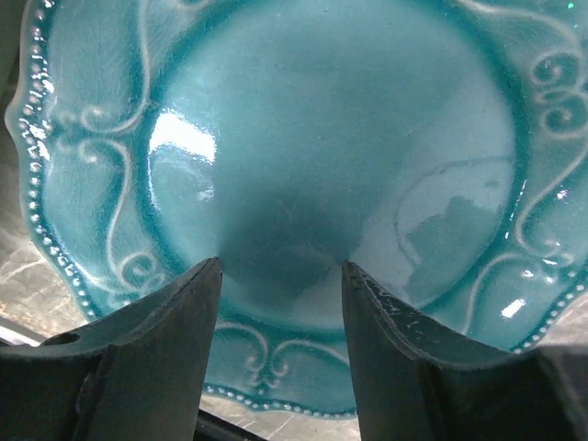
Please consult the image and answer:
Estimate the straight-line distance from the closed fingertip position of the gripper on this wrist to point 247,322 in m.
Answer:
0.035

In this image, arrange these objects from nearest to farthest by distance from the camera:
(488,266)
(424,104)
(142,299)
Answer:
1. (142,299)
2. (424,104)
3. (488,266)

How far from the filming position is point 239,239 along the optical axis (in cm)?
15.2

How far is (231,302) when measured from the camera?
166 millimetres

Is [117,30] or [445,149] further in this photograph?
[445,149]

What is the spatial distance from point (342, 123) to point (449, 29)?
42 mm

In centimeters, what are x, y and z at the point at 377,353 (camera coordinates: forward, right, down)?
(8.5, 1.8, 2.9)

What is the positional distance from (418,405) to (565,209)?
0.117 metres

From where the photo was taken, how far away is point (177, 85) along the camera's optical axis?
12.6 cm

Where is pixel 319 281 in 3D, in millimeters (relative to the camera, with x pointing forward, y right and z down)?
(161, 10, 25)

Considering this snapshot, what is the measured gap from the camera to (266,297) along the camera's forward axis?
164mm

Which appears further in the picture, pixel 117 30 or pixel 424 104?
pixel 424 104

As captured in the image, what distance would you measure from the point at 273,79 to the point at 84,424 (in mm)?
105

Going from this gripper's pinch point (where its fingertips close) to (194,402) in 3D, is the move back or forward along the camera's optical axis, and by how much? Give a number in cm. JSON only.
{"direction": "back", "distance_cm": 3.6}

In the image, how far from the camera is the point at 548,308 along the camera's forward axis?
15.1cm

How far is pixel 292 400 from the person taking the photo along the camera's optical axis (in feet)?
0.565

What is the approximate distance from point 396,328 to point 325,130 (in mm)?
75

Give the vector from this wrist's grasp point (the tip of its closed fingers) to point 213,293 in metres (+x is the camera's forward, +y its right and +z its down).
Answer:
(-0.012, -0.022, 0.007)

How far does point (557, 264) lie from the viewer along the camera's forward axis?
0.145m

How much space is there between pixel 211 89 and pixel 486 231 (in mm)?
112

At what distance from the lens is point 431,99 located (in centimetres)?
13.0

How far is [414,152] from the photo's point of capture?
13.8cm

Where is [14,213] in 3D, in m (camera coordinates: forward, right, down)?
(0.186, -0.132, -0.003)

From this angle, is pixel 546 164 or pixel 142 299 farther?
pixel 546 164

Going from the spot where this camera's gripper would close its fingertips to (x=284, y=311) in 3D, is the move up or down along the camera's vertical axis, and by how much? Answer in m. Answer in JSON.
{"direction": "down", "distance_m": 0.020}

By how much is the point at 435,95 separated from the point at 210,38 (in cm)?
7.3

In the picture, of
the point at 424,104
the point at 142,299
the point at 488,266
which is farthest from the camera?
the point at 488,266
